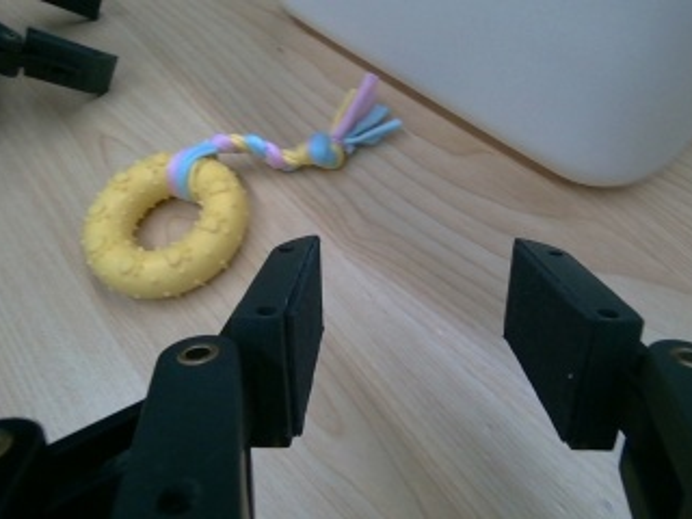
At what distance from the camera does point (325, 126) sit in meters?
0.237

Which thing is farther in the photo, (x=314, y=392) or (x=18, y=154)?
(x=18, y=154)

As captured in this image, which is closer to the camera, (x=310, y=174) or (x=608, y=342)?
(x=608, y=342)

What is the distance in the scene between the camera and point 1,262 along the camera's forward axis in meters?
0.220

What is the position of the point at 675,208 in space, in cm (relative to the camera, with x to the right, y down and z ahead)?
(13.8, -2.1, 18.7)

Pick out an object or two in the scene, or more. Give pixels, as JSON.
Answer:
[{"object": "yellow ring toy", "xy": [165, 223]}]

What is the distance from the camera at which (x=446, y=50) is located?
19.4 cm

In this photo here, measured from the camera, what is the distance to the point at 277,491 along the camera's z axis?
6.10 inches

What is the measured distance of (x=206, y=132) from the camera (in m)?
0.246

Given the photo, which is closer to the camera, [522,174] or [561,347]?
[561,347]

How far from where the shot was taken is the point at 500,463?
5.88 inches

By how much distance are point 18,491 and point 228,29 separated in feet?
0.962

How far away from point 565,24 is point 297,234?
127 millimetres

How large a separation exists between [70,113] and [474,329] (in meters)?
0.246

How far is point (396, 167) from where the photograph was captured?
21.7 centimetres

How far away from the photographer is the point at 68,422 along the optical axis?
17.7 cm

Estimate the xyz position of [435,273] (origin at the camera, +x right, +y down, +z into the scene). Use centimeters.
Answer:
(3.6, 0.6, 18.7)

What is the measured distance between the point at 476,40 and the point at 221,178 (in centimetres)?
11.6
